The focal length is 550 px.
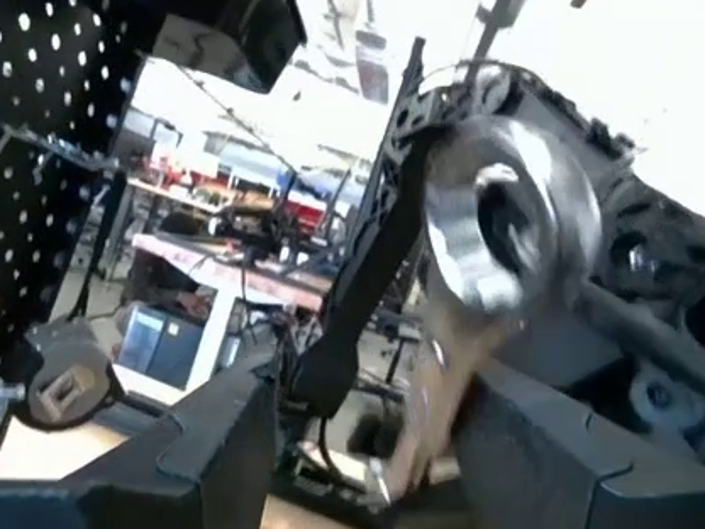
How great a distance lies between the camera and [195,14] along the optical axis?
250mm

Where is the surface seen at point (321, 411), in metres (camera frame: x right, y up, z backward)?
(-0.032, -0.145, -0.539)

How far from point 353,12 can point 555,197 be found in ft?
13.68

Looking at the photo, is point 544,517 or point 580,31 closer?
point 544,517

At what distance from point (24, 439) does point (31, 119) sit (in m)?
0.33

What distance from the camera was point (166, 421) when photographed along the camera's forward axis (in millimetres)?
70

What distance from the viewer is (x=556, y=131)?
1.127ft

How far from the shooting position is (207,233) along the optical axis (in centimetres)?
235.3

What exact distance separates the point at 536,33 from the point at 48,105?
11.441 feet

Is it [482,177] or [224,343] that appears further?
[224,343]

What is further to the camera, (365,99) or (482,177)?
(365,99)

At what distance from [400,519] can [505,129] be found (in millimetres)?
89

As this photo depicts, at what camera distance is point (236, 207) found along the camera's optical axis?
2543 millimetres

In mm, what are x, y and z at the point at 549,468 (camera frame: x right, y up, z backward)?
(24, -25, -69)

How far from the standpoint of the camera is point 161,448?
6.3 centimetres

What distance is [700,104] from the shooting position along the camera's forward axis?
297.8 cm

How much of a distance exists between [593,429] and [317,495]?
20.85 inches

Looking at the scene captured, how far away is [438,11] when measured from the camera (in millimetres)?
3482

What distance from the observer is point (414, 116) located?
44.2 cm

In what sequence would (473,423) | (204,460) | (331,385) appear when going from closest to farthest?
(204,460) < (473,423) < (331,385)

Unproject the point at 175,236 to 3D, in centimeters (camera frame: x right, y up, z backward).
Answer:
(-75.4, 11.8, -229.0)

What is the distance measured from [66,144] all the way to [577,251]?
1.090ft

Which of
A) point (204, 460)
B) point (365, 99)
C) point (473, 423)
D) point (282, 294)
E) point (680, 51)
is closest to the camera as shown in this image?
point (204, 460)
